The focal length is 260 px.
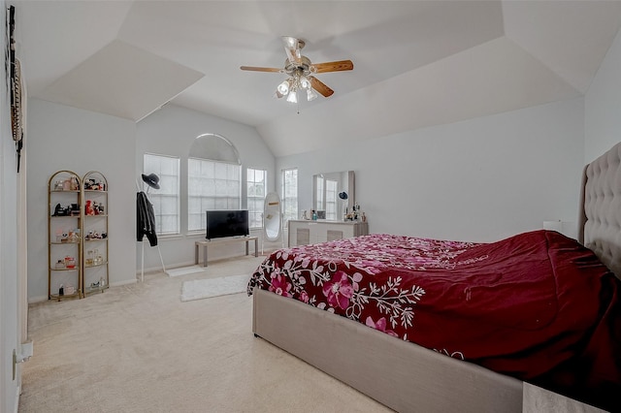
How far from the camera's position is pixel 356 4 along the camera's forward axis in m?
2.39

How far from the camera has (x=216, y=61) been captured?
11.1 ft

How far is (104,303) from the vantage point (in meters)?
3.23

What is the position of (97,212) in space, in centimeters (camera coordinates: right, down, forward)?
(-301, 9, 371)

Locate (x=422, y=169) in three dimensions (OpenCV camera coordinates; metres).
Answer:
(1.95, -0.65, 4.56)

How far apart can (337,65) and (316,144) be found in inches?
131

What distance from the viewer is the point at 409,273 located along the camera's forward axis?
5.38 feet

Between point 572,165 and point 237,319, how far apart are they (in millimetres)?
4468

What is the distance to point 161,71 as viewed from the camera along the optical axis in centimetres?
337

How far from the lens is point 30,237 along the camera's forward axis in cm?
325

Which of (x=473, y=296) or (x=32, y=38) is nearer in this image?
(x=473, y=296)

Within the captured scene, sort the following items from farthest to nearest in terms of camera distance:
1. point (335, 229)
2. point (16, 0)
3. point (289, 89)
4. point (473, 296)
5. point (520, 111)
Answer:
point (335, 229) > point (520, 111) > point (289, 89) > point (16, 0) > point (473, 296)

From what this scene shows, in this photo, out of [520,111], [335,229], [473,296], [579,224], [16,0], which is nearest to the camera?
[473,296]

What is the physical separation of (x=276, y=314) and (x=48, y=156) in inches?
144

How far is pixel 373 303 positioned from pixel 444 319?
0.43 m

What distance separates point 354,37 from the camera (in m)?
2.88

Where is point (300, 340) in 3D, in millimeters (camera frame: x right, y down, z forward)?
(-80, 1056, 2061)

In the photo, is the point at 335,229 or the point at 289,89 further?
the point at 335,229

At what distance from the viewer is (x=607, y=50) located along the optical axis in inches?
85.5

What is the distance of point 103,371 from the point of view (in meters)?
1.93

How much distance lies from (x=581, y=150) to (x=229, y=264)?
5.70 metres

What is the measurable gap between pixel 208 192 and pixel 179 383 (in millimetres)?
4359
